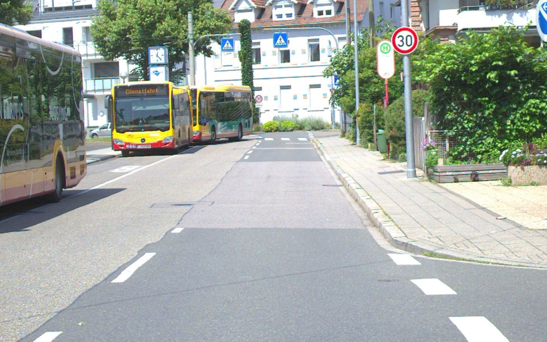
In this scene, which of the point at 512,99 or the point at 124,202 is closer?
the point at 124,202

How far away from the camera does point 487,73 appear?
91.5 ft

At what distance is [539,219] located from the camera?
17.8 m

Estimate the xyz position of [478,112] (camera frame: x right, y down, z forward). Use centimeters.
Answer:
(435, -123, 2814)

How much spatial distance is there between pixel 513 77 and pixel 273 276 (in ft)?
52.7

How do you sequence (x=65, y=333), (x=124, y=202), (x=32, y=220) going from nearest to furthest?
1. (x=65, y=333)
2. (x=32, y=220)
3. (x=124, y=202)

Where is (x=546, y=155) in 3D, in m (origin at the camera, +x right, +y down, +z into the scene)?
(5.23, -0.29, 25.46)

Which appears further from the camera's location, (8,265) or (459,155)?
(459,155)

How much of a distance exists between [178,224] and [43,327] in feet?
33.2

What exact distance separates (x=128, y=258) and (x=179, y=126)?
39438mm

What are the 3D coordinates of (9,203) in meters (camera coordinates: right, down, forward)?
(-4.18, 0.51, 21.09)

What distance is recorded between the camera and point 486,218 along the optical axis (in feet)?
61.4

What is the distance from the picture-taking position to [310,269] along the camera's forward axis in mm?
13598

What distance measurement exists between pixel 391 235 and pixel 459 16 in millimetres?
42902

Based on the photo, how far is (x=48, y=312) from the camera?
10.7 m

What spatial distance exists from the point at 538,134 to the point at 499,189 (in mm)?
4431

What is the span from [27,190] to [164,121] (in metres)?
31.8

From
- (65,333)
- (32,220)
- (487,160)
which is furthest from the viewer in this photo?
(487,160)

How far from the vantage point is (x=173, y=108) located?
54.8 meters

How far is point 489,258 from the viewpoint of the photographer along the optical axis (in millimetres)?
14539

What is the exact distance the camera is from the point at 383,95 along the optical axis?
184 feet

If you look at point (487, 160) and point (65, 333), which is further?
point (487, 160)

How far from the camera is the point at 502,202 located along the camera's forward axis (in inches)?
837
